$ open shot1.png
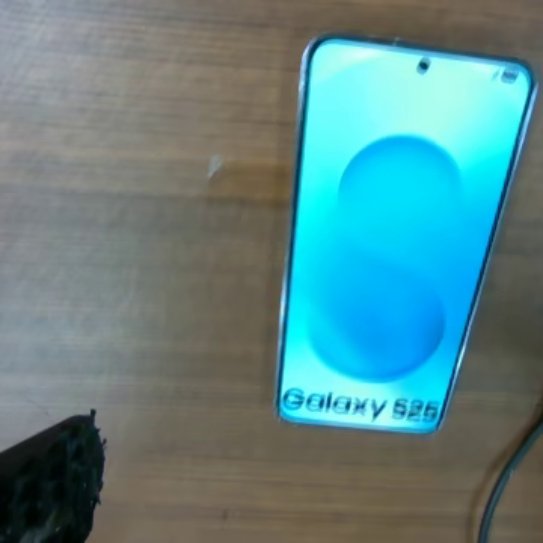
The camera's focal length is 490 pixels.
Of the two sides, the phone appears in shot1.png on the right.
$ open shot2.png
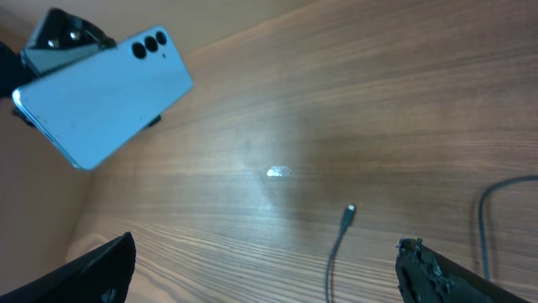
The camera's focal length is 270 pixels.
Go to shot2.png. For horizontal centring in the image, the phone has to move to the right.
